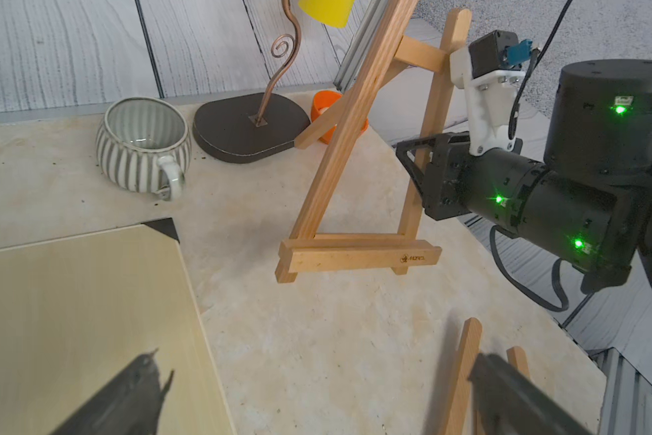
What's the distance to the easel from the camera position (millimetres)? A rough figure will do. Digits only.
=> 283
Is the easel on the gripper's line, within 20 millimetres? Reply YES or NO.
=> NO.
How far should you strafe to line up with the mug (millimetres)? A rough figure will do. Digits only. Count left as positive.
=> 176
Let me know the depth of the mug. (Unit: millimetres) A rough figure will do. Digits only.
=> 347
